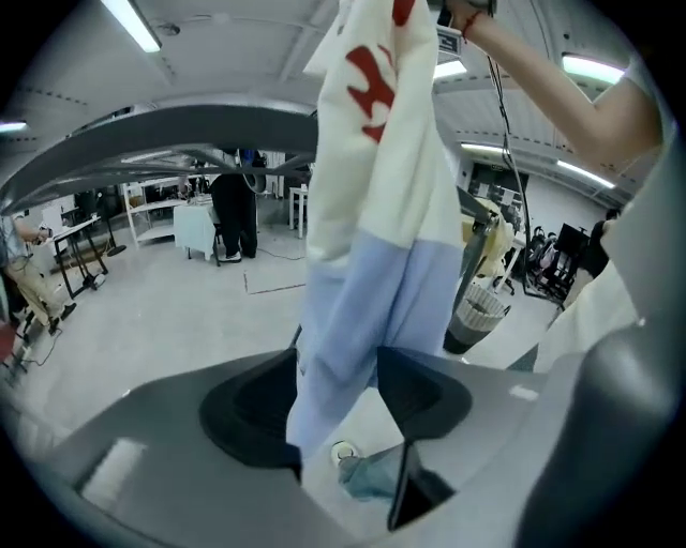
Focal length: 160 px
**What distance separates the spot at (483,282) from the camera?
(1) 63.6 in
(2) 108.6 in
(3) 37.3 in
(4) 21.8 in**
(1) 63.6 in

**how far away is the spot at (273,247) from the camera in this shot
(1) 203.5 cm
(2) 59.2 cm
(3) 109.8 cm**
(1) 203.5 cm

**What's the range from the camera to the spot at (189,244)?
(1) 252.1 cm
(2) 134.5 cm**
(2) 134.5 cm

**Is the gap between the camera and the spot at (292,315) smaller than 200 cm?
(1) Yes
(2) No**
(1) Yes

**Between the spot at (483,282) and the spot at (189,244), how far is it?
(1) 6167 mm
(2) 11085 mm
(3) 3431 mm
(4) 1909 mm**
(3) 3431 mm

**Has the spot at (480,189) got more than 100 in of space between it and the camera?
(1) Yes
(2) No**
(1) Yes

